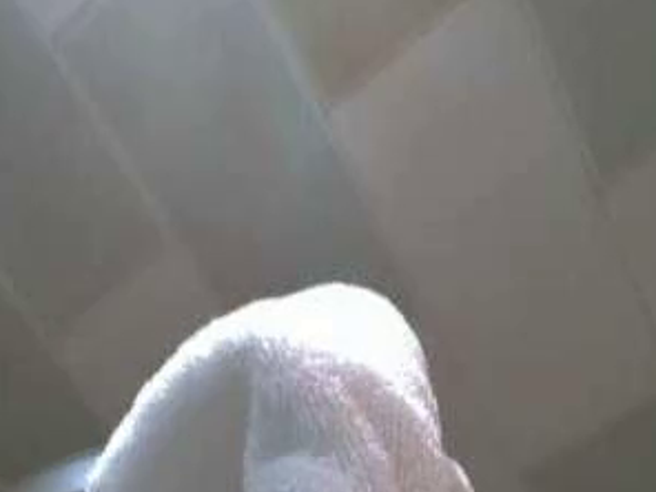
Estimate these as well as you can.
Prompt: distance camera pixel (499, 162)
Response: 42.7 in.

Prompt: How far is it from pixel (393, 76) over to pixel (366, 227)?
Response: 7.4 in.

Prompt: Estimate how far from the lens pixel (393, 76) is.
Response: 41.6 in.

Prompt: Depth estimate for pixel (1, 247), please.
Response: 48.6 in.

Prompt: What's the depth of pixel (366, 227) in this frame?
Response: 45.1 in.

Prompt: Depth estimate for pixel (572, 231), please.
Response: 43.7 in.

